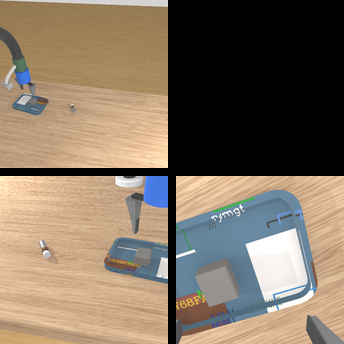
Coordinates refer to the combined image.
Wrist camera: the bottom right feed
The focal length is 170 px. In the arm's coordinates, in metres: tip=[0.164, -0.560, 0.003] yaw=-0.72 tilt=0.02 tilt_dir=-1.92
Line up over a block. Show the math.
Block: at (218, 282)
Going straight down, the gripper lands at: (242, 277)
Error right in the picture ≈ -0.020 m
Error up in the picture ≈ 0.006 m (as if seen from straight overhead; perspective puts the point's pixel below the landing spot)
Picture right, in the arm's axes = (cos(yaw), sin(yaw)) = (cos(-0.72), sin(-0.72)) = (0.752, -0.659)
Picture up, in the arm's axes = (-sin(yaw), cos(yaw)) = (0.659, 0.752)
Move = error right · picture right + error up · picture up = -0.020 · (0.752, -0.659) + 0.006 · (0.659, 0.752) = (-0.011, 0.018) m
New position = tip + move = (0.164, -0.560) + (-0.011, 0.018) = (0.153, -0.542) m
Distance to move = √((-0.011)² + 0.018²) = 0.021 m
Lined up to begin with (within 0.02 m)? 0.021 ≥ 0.02, so no
